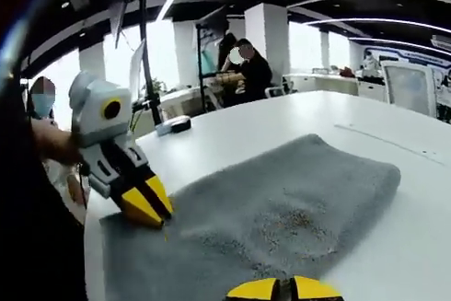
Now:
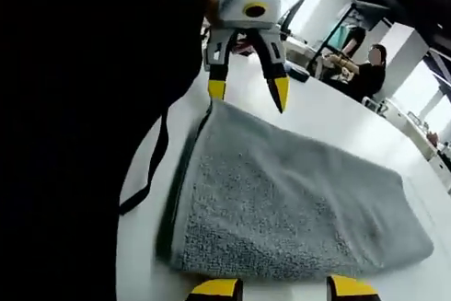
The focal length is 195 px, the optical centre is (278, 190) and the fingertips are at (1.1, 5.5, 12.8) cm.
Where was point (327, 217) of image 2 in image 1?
[231, 250]
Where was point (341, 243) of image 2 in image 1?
[257, 267]
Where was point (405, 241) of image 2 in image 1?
[358, 191]
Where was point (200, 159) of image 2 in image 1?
[107, 284]
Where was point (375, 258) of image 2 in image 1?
[320, 246]
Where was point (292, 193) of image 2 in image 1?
[189, 253]
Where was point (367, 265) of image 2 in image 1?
[307, 265]
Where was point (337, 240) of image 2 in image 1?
[250, 267]
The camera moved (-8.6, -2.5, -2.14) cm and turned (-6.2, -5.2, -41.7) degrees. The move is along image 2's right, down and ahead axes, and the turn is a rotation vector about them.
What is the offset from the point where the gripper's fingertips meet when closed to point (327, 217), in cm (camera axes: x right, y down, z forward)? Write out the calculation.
Same point in image 1: (231, 250)
Lens distortion: small
Corrected for the turn = (231, 250) rotated by (6.2, 5.2, 41.7) degrees = (229, 190)
Shift in x = 229 - 327 = -98 px
Pixels from centre = 229 - 278 = -49 px
Depth = (focal length · move right - pixels from centre · move ahead) / shift = (195 · (-8.6) - (-49) · (-2.14)) / (-98) = (-1677 - 104.86) / (-98) = -1781.86 / (-98) = 18.2 cm
Right of the camera = (x - centre x) · depth / focal length = (327 - 278) · 18.2 / 195 = 4.6 cm
Down from the camera = (y - centre y) · depth / focal length = (217 - 190) · 18.2 / 195 = 2.5 cm
From the fingertips = (right, down, depth) - fingertips = (4.6, 2.5, 18.2) - (1.1, 5.5, 12.8) = (3.5, -3.0, 5.4) cm
Between the fingers? no
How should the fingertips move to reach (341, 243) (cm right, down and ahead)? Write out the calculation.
Same point in image 1: (257, 267)
Lens distortion: too large to triangulate
Estimated depth ≈ 17.2 cm
Right of the camera ≈ 5.9 cm
Down from the camera ≈ 5.0 cm
From the fingertips = (right, down, depth) - fingertips = (5.9, 5.0, 17.2) - (1.1, 5.5, 12.8) = (4.8, -0.5, 4.4) cm
Between the fingers? no
